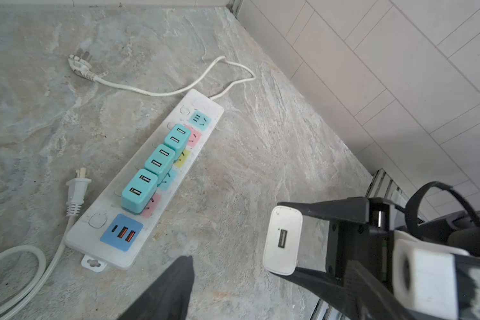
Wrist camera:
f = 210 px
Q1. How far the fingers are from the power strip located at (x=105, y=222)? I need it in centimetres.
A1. 27.0 cm from the fingertips.

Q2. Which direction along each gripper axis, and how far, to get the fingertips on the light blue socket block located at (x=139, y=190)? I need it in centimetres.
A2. The hand-frame displacement from the fingertips to the light blue socket block located at (x=139, y=190) is 16.0 cm to the left, 8.1 cm down and 14.6 cm forward.

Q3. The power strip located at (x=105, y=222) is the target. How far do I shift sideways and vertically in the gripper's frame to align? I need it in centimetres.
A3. To center the power strip located at (x=105, y=222) on the tool axis, the gripper moves 20.5 cm to the left and 11.7 cm down.

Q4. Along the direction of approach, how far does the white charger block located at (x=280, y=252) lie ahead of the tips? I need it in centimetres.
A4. 5.1 cm or so.

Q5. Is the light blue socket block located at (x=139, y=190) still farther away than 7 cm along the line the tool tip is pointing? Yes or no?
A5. yes

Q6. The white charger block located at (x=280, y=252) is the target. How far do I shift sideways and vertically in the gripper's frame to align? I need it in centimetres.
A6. The alignment correction needed for the white charger block located at (x=280, y=252) in the end effector's frame is 0.7 cm to the right and 6.3 cm down.

